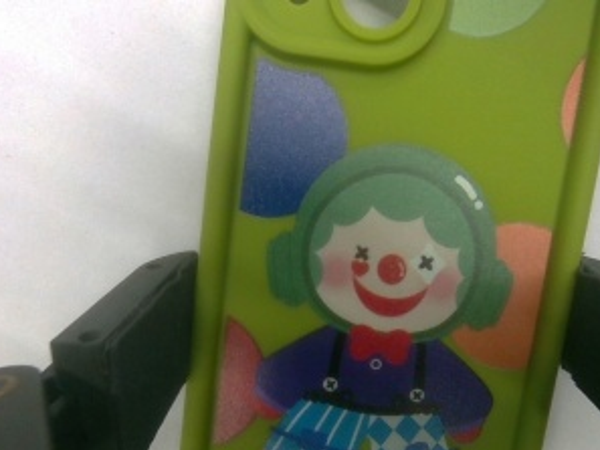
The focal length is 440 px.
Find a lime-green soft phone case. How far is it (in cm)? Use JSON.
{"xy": [403, 174], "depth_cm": 7.7}
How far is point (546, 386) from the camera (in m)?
0.081
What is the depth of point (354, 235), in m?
0.078
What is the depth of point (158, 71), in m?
0.096
